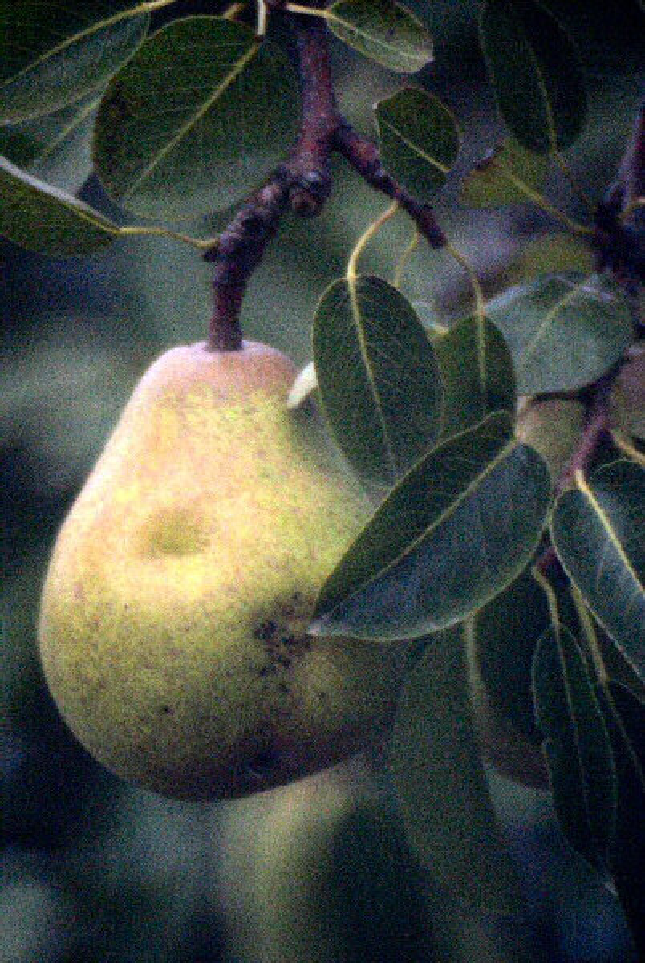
### Judging by the image, how wide do you think the pear seen at x=212, y=589 is? Tell me briefly.
The pear seen at x=212, y=589 is roughly 7.2 centimetres across.

### Please tell me the depth of the pear seen at x=212, y=589 as seen from the camera. Tell me briefly.
The distance between the lens and the pear seen at x=212, y=589 is 40.2 centimetres.

